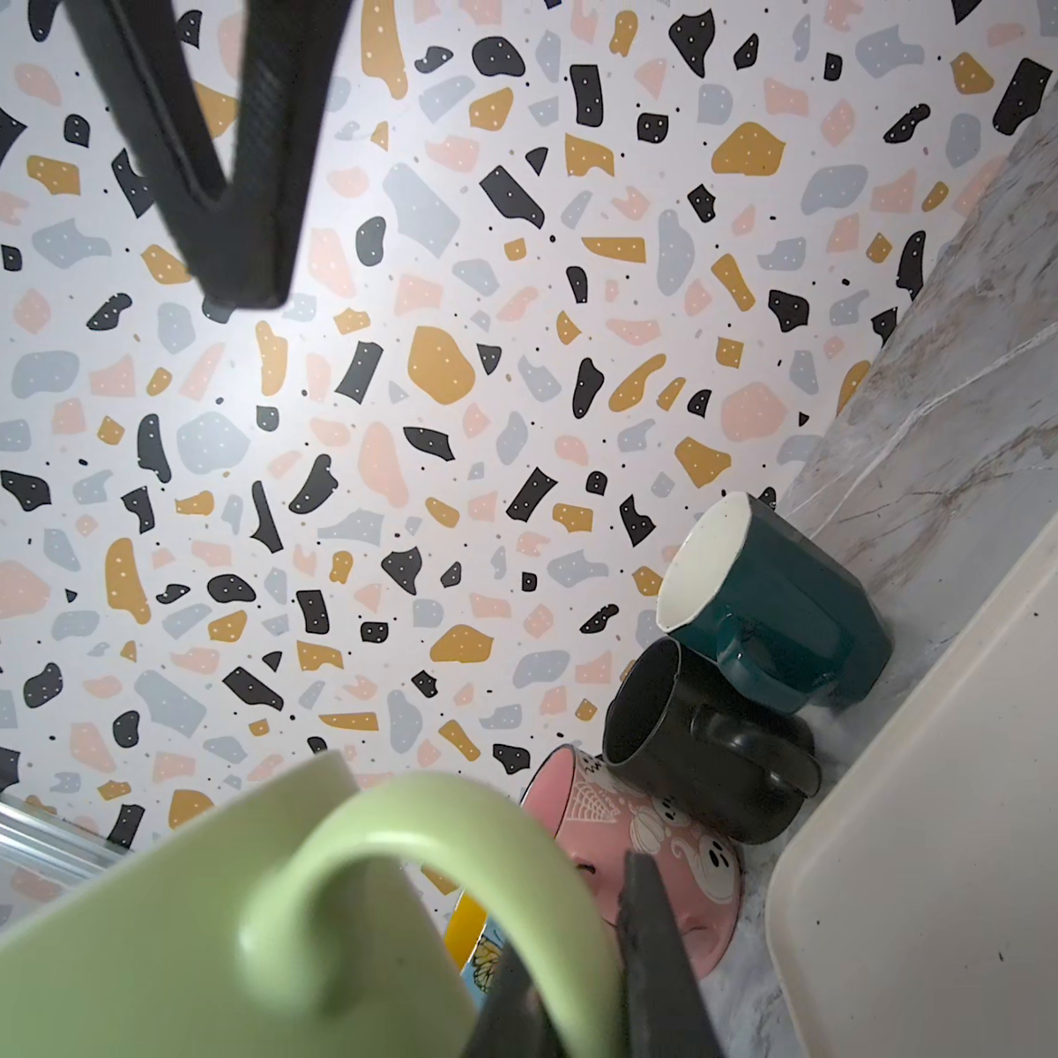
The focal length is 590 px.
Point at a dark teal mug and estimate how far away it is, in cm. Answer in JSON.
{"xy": [758, 604], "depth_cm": 29.4}
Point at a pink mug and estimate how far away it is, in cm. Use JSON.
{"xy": [599, 817], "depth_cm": 31.1}
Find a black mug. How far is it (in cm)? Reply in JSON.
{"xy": [694, 743], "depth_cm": 31.3}
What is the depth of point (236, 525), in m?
0.56
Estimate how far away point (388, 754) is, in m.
0.62
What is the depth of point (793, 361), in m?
0.56
